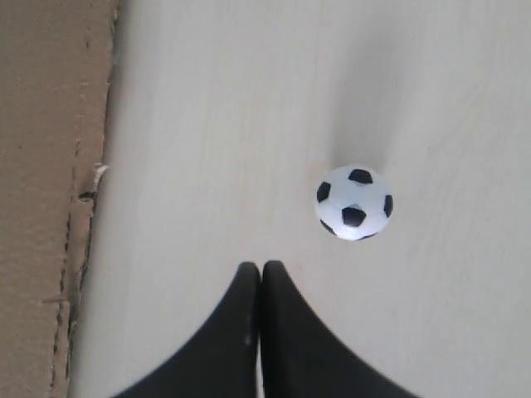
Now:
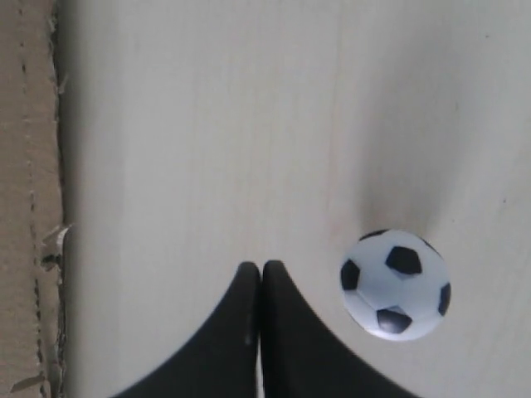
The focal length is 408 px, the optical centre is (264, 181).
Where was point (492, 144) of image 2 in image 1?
[419, 110]
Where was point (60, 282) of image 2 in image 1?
[91, 215]
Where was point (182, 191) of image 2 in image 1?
[198, 144]
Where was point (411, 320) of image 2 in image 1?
[365, 214]
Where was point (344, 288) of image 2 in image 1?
[319, 201]
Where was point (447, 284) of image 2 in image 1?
[390, 196]
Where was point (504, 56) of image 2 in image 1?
[424, 51]
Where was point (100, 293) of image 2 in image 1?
[121, 231]
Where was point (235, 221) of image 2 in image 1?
[237, 168]
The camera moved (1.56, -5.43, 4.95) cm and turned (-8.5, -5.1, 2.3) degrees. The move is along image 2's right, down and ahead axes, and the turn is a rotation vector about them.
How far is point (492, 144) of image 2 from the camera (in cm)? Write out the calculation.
Match in image 1: (419, 110)
Lens distortion: small
Without the rotation = (419, 110) rotated by (8.5, 5.1, -2.3) degrees = (465, 34)
Shift in y = 34 - 144 = -110 px
Pixels from centre = 34 - 181 = -147 px
Depth = (focal length * move down - pixels from centre * move ahead) / shift = (408 * (-5.43) - (-147) * 4.95) / (-110) = (-2215.44 - (-727.65)) / (-110) = -1487.79 / (-110) = 13.5 cm
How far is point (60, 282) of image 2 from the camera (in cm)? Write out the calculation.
Match in image 1: (91, 215)
Lens distortion: small
Without the rotation = (91, 215) rotated by (8.5, 5.1, -2.3) degrees = (133, 160)
Shift in y = 160 - 282 = -122 px
Pixels from centre = 160 - 181 = -21 px
Depth = (focal length * move down - pixels from centre * move ahead) / shift = (408 * (-5.43) - (-21) * 4.95) / (-122) = (-2215.44 - (-103.95)) / (-122) = -2111.49 / (-122) = 17.3 cm
